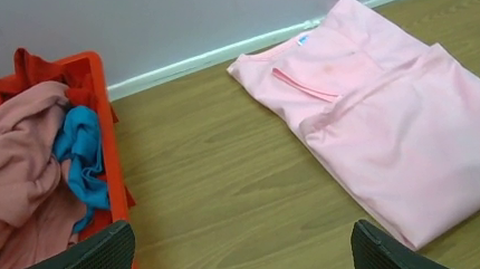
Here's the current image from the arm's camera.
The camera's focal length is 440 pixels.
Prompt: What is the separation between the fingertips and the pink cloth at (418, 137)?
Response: 39.5 cm

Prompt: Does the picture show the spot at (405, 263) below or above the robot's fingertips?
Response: below

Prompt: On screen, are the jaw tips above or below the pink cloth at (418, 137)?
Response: below

